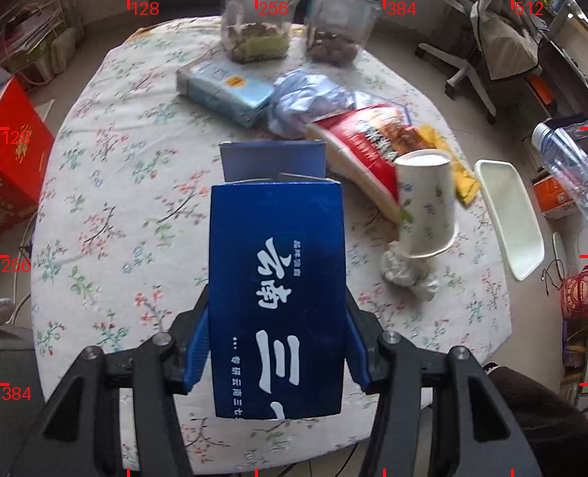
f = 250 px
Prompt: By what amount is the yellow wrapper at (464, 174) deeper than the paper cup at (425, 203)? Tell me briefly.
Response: Something like 13.2 centimetres.

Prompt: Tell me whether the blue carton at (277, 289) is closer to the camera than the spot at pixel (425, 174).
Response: yep

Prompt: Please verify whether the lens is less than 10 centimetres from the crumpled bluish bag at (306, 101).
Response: nope

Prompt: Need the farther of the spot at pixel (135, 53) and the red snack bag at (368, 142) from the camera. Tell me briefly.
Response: Farther: the spot at pixel (135, 53)

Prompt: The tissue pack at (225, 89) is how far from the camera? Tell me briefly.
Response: The camera is 22.9 centimetres from the tissue pack at (225, 89).

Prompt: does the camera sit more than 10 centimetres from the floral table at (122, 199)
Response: yep

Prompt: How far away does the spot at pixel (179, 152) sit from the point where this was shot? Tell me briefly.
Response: Around 23.3 centimetres.

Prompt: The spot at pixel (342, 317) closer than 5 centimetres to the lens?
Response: nope

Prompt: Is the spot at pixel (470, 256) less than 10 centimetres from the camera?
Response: nope

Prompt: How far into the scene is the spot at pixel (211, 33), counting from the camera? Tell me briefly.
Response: It's about 30.3 centimetres away.

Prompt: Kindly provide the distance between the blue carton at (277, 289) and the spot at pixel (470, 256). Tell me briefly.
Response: Somewhere around 30.3 centimetres.

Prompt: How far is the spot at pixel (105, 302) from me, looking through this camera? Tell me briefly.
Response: Roughly 17.3 centimetres from the viewpoint.

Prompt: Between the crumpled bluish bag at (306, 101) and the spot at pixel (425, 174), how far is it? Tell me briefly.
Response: It comes to 13.1 centimetres.

